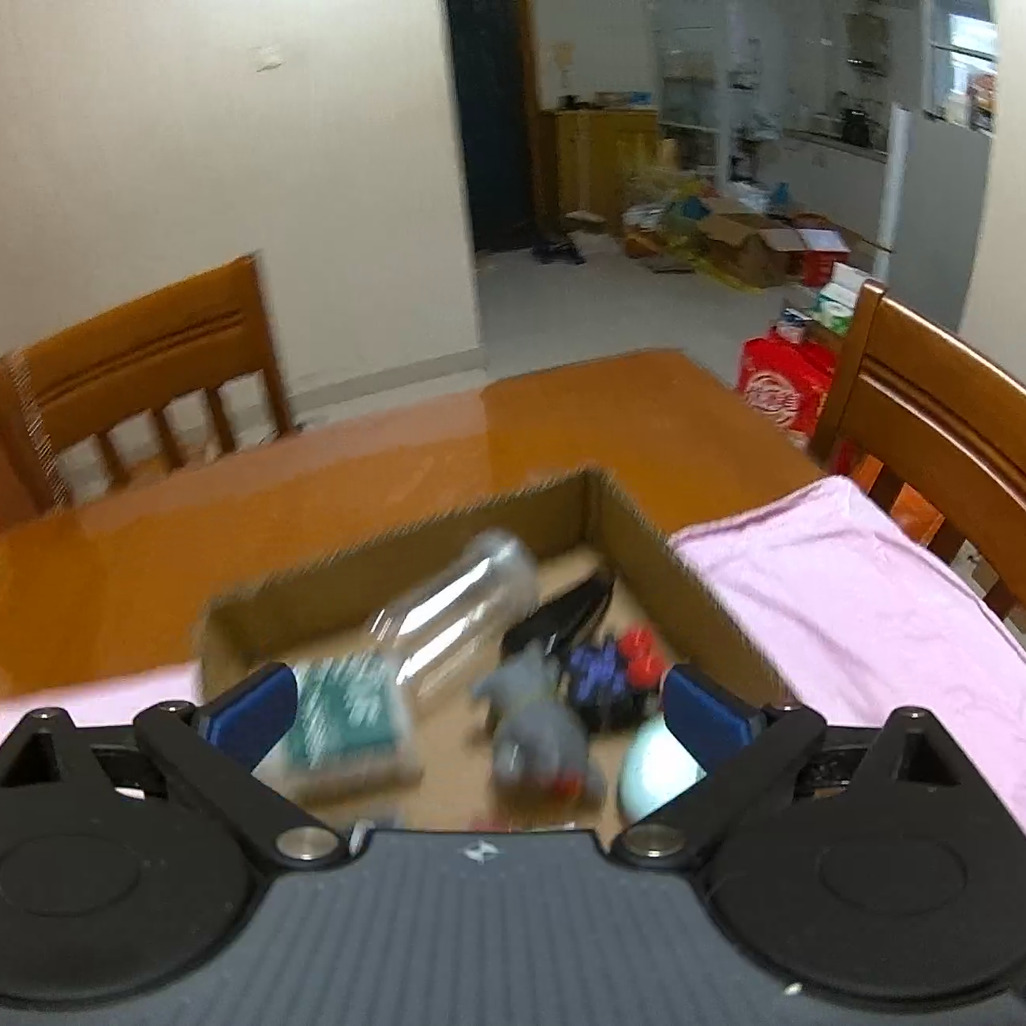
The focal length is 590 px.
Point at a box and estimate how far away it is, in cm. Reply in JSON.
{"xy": [576, 522], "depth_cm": 38.1}
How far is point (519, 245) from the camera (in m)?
3.373
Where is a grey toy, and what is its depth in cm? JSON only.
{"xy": [537, 735], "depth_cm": 23.4}
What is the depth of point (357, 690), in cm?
27.5
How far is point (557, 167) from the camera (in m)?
3.174
